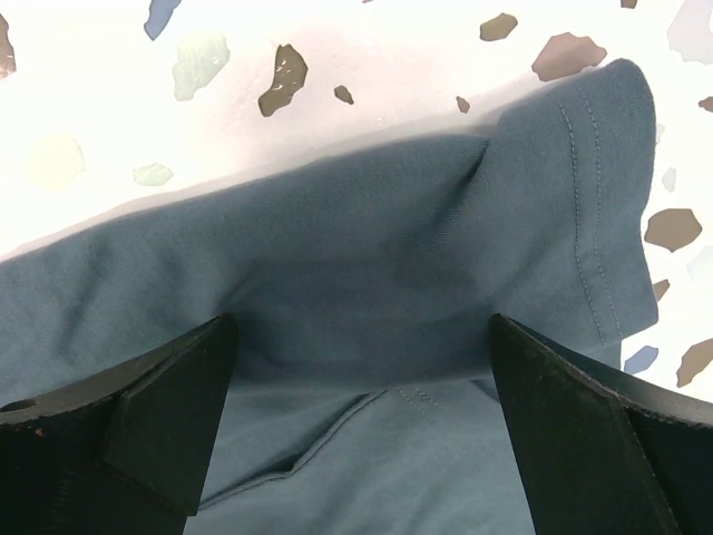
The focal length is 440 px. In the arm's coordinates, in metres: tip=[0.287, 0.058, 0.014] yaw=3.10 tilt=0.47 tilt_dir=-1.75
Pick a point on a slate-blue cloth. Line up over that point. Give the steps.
Slate-blue cloth: pixel (362, 268)
Going straight down, the gripper lands at: (361, 327)
Gap right in the picture ≈ 0.001 m
Gap up in the picture ≈ 0.023 m
Picture right, in the arm's axes = (cos(yaw), sin(yaw)) = (cos(3.10), sin(3.10)) = (-0.999, 0.042)
Picture up, in the arm's axes = (-sin(yaw), cos(yaw)) = (-0.042, -0.999)
Move = gap right × picture right + gap up × picture up = 0.001 × (-0.999, 0.042) + 0.023 × (-0.042, -0.999) = (-0.002, -0.023) m
Goal = tip + move = (0.287, 0.058) + (-0.002, -0.023) = (0.285, 0.035) m
Length of the move = √((-0.002)² + (-0.023)²) = 0.023 m
Lined up to begin with (within 0.02 m)? 0.023 ≥ 0.02, so no
